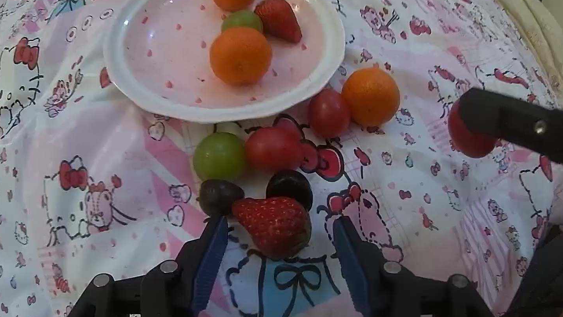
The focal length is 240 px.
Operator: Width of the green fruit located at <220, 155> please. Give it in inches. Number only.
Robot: 1.2
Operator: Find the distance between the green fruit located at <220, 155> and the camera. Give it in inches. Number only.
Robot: 5.3
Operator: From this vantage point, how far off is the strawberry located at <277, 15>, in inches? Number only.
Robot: 6.8
